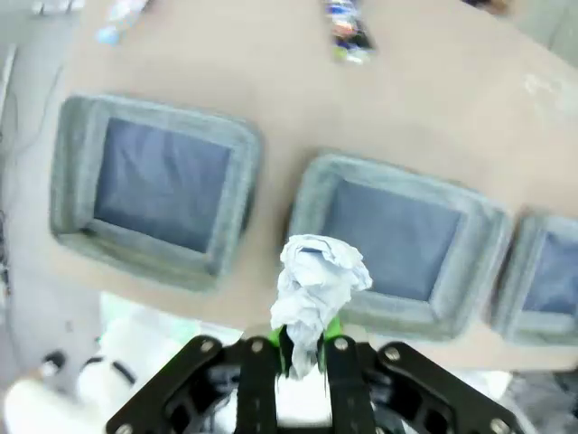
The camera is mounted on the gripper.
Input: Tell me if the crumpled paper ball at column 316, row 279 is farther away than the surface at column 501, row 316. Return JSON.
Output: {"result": false}
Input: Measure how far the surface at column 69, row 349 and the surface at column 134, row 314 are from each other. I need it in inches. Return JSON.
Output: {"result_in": 62}
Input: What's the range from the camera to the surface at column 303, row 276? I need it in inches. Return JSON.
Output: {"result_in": 5}
